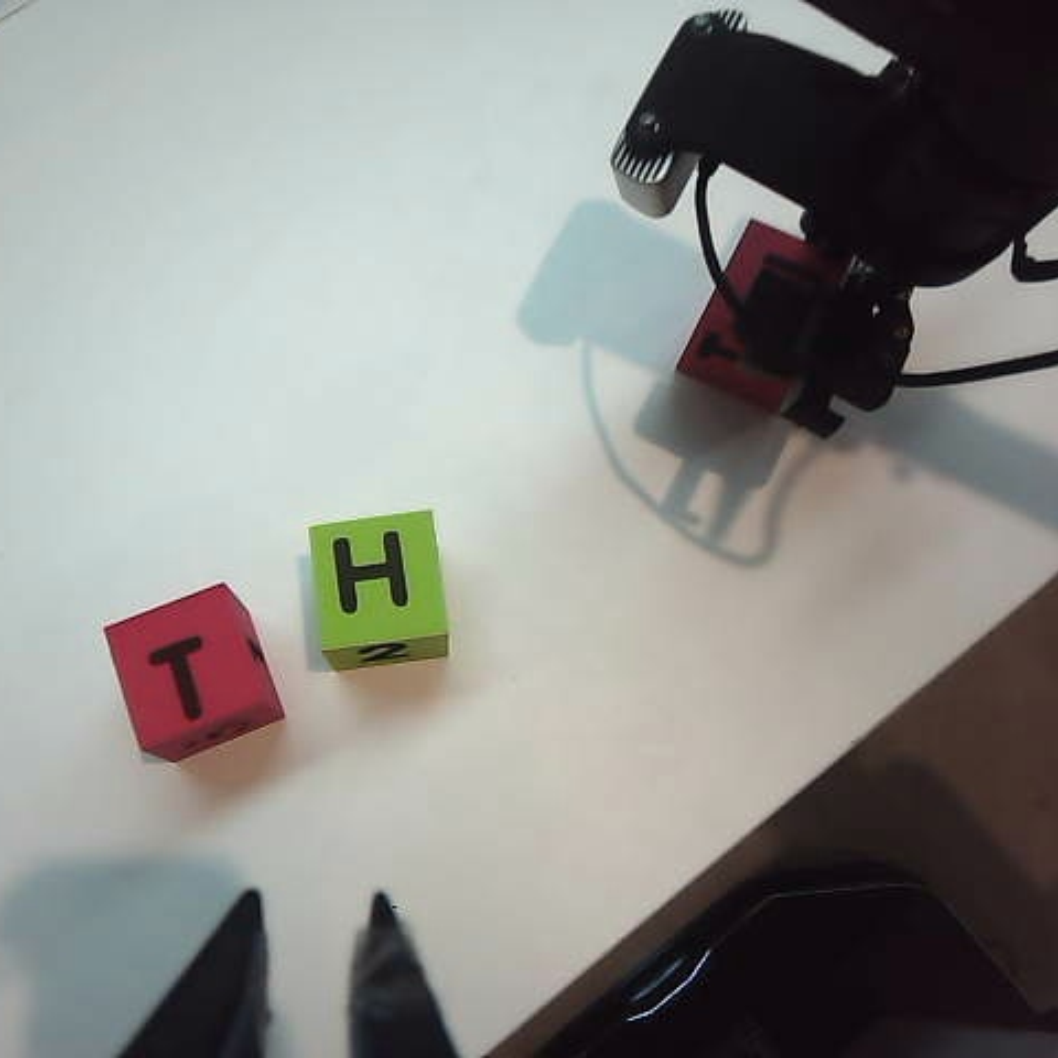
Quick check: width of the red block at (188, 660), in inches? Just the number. 2
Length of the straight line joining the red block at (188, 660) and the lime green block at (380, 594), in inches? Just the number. 3
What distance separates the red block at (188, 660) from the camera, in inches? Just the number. 15
